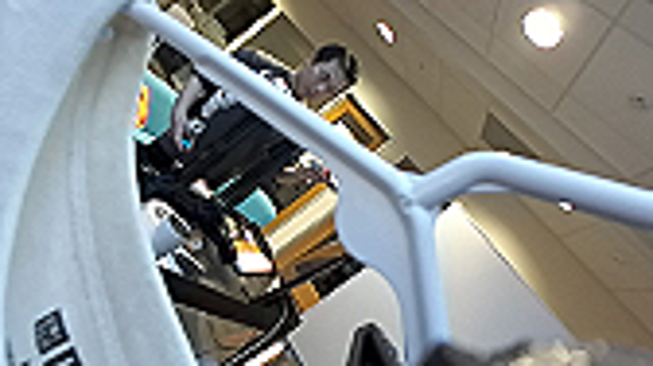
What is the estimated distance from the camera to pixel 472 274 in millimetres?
2096

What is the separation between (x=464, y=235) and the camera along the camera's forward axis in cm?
217.1

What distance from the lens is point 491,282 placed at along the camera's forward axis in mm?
2061

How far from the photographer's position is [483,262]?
210.0 centimetres

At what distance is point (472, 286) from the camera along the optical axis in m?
2.077

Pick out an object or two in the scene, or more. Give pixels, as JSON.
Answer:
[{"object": "white hanger", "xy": [390, 188]}]

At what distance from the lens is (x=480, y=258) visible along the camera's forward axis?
83.20 inches
